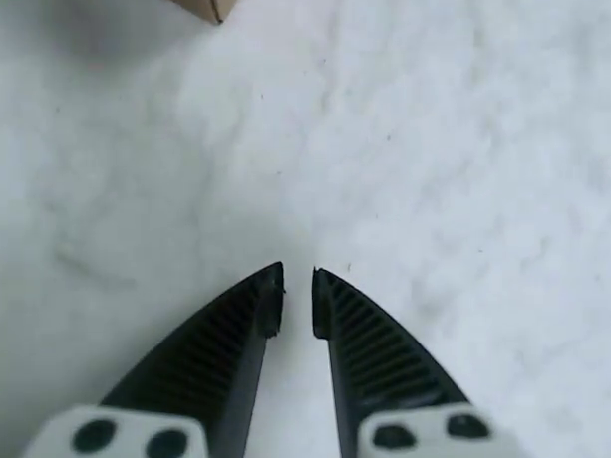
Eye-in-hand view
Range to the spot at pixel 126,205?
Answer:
15.4 centimetres
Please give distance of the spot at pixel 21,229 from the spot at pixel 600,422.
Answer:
21.7 centimetres
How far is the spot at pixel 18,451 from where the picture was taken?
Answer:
14.8 centimetres
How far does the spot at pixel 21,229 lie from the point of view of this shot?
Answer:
15.1 centimetres
